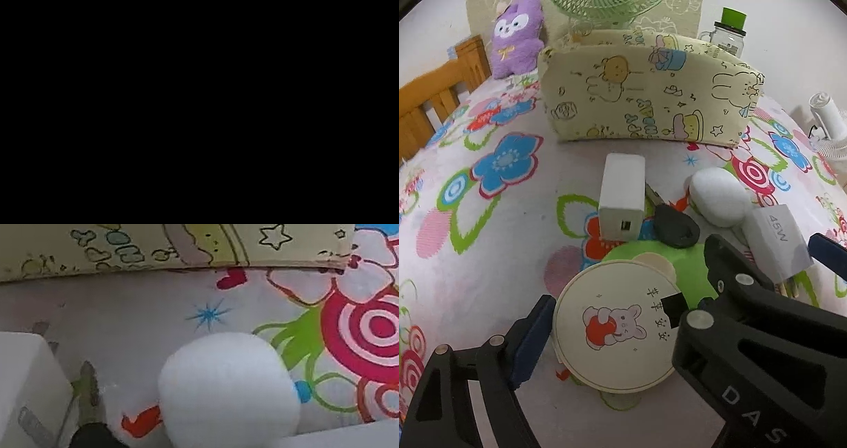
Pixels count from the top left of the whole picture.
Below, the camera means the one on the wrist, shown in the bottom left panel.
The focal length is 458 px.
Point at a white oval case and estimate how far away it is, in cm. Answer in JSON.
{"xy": [227, 400], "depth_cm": 15.2}
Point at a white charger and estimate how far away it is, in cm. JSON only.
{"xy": [8, 408], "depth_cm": 13.0}
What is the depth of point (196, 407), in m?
0.151
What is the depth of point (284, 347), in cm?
18.4
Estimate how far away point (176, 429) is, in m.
0.148
